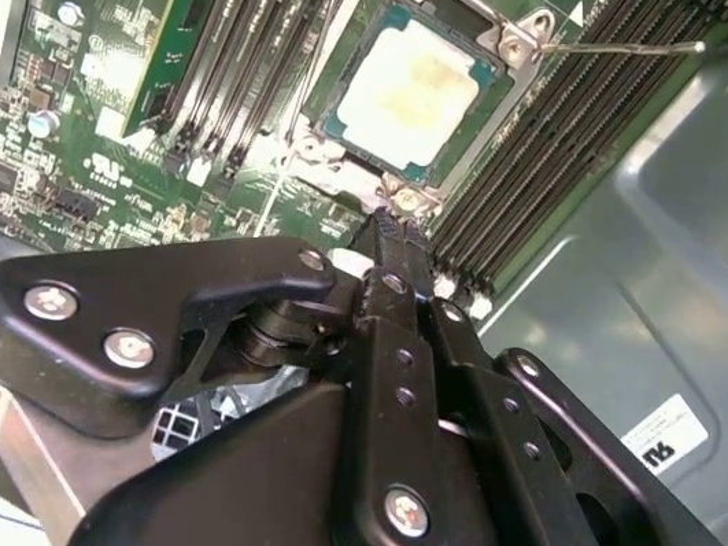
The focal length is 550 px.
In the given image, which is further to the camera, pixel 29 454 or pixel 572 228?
pixel 572 228

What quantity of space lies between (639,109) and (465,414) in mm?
173

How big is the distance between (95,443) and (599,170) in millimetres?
219

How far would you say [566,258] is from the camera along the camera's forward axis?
23.5 cm

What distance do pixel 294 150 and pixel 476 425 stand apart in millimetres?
151

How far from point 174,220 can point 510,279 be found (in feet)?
0.51

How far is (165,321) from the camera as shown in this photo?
0.251 feet

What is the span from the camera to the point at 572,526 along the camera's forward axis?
7.3cm

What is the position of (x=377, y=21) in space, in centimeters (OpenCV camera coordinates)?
(0.5, -9.0, 19.4)

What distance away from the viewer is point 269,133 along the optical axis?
21.7 cm

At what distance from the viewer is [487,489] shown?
0.08 metres

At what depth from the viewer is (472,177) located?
23.0 cm

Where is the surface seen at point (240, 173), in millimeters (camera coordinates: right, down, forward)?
(-51, -41, 226)

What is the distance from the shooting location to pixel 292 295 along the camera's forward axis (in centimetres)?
10.5

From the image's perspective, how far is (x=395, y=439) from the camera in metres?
0.07

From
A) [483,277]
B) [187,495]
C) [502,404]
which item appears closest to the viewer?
[187,495]

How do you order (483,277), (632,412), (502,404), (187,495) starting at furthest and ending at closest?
1. (483,277)
2. (632,412)
3. (502,404)
4. (187,495)

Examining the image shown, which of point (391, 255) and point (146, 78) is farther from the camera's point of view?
point (146, 78)

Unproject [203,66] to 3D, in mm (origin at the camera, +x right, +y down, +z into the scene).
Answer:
(-60, -77, 201)

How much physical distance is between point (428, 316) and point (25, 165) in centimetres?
19.3

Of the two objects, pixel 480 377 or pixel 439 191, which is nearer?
pixel 480 377

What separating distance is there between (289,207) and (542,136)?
10.8 cm

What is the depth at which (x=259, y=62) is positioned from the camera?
201 mm
